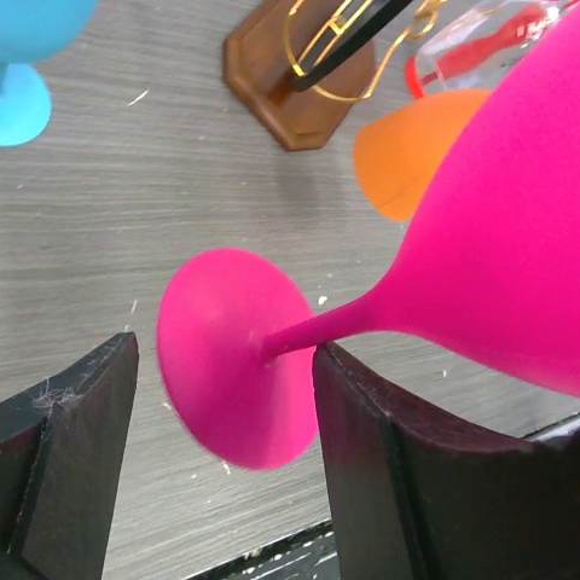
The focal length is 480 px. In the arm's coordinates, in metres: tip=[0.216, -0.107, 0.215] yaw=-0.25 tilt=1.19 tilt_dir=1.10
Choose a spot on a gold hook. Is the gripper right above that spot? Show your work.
Gold hook: pixel (421, 23)
Where the gripper would land: (207, 349)
Error right in the picture ≈ 0.246 m
Error up in the picture ≈ 0.318 m
Picture right, in the arm's axes = (cos(yaw), sin(yaw)) = (cos(-0.25), sin(-0.25)) = (0.969, -0.247)
Picture up, in the arm's axes = (-sin(yaw), cos(yaw)) = (0.247, 0.969)
Move = error right × picture right + error up × picture up = 0.246 × (0.969, -0.247) + 0.318 × (0.247, 0.969) = (0.317, 0.247) m
Goal = tip + move = (0.216, -0.107) + (0.317, 0.247) = (0.533, 0.140) m
Length of the move = √(0.317² + 0.247²) = 0.402 m
Lined up (within 0.02 m)? 0.402 ≥ 0.02, so no
